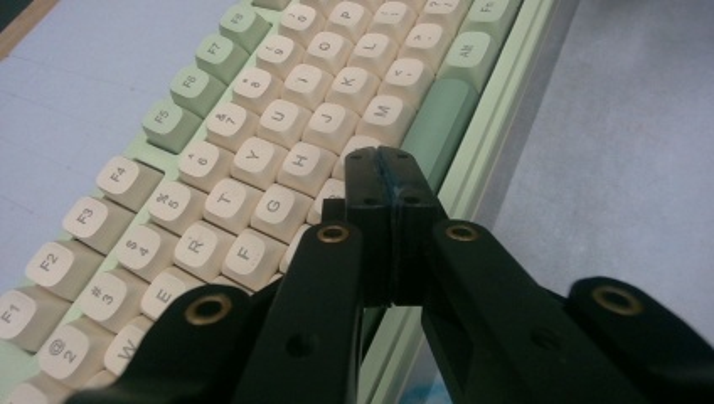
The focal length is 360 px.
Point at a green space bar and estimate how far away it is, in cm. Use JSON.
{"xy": [442, 118], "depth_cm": 12.6}
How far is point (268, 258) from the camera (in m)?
0.118
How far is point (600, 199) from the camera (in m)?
0.128
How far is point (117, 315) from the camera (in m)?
0.119
